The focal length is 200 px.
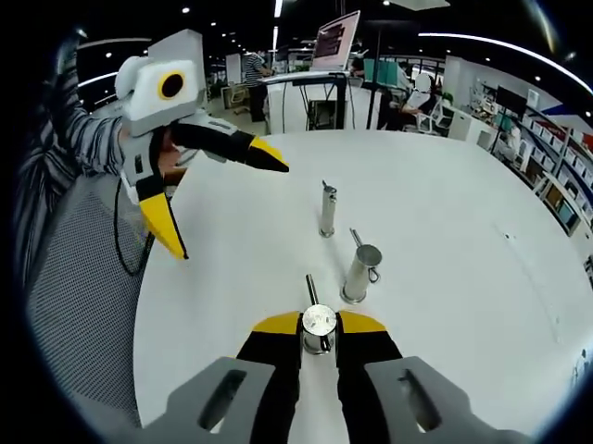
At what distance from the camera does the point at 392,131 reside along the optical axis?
544 mm

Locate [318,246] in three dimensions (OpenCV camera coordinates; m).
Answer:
(0.012, 0.023, 0.222)

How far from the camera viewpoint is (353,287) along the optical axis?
157mm

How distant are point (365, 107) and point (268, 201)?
6.416ft

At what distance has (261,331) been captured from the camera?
0.083 meters

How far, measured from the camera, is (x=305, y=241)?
0.227 m

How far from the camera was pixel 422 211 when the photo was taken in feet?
0.874

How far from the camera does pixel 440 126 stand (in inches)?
94.87

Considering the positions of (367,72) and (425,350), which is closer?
(425,350)

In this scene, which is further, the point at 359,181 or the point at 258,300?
the point at 359,181

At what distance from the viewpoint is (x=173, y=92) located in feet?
0.357

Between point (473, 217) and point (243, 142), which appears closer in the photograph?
point (243, 142)

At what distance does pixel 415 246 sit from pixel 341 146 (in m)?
0.301

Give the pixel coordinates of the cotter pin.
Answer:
(310, 289)

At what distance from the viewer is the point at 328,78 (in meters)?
0.448

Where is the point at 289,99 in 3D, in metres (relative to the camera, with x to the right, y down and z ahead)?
(-0.178, -1.233, 1.609)

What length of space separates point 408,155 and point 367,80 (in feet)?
4.799

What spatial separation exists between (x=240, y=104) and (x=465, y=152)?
177.68 inches
